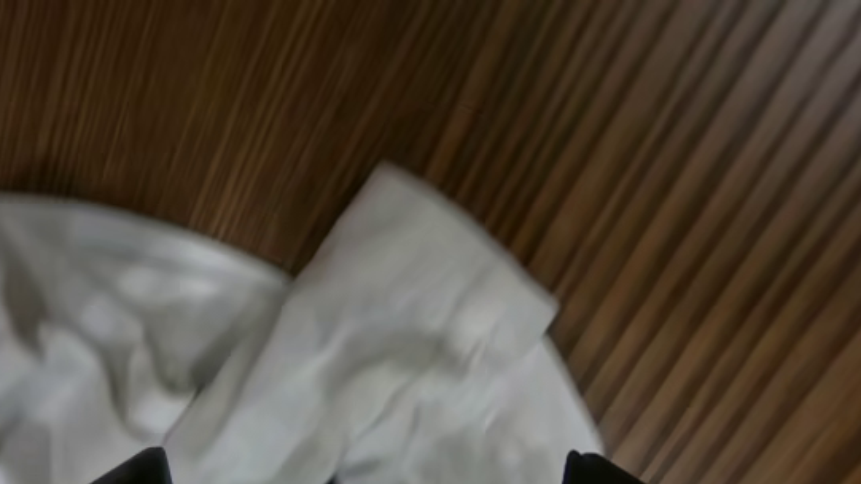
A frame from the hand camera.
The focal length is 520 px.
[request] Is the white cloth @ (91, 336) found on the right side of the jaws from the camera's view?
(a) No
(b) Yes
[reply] (a)
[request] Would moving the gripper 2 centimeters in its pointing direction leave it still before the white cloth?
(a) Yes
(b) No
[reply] (a)
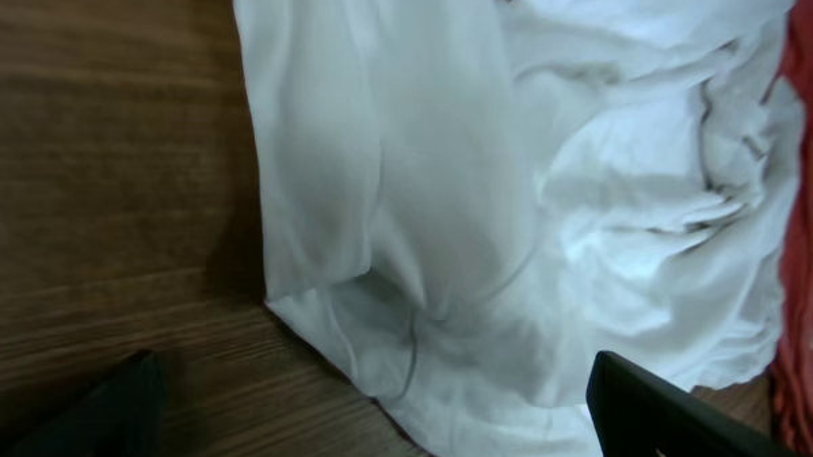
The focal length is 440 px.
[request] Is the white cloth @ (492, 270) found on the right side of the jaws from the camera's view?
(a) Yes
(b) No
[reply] (a)
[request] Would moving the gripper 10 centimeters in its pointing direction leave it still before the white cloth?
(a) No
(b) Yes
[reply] (a)
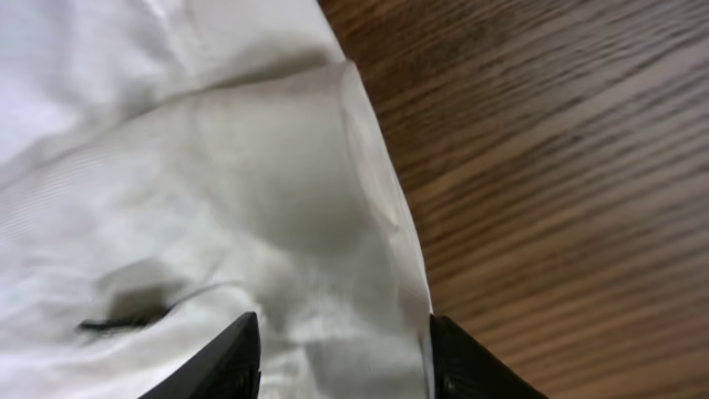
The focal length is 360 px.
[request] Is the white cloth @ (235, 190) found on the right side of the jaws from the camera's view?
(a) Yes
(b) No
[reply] (b)
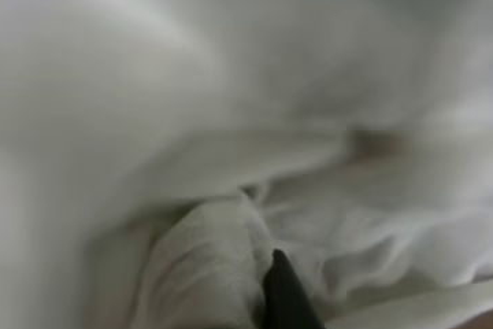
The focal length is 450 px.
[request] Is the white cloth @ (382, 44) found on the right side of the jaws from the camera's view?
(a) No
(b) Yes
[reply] (b)
